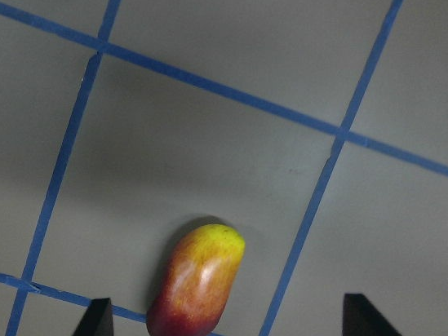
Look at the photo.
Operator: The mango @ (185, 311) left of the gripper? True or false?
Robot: true
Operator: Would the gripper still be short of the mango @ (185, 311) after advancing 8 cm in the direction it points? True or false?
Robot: true
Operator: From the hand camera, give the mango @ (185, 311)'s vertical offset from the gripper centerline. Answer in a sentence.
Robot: The TCP, moving up or down in the tool frame to center on the mango @ (185, 311), needs to go 7.8 cm down.
